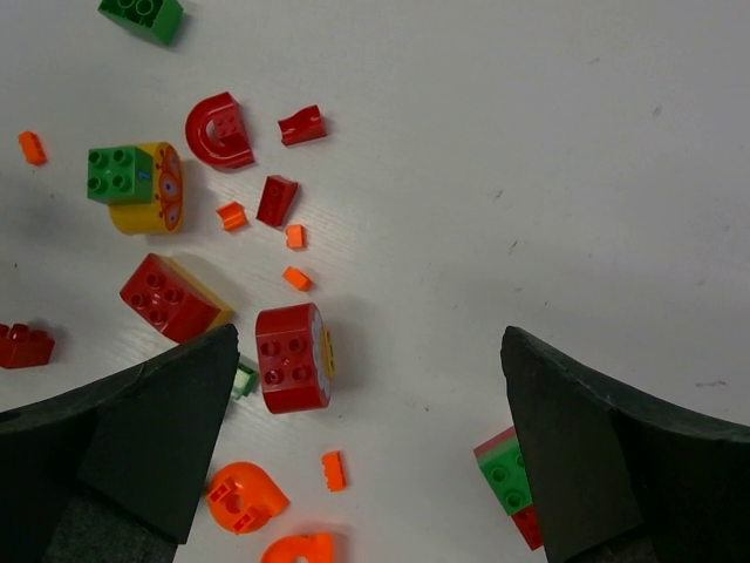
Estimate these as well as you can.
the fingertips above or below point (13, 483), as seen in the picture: above
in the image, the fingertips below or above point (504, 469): above
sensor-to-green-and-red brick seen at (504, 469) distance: 26.0 cm
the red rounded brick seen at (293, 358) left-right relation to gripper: left
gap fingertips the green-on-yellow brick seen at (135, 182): 21.1 cm
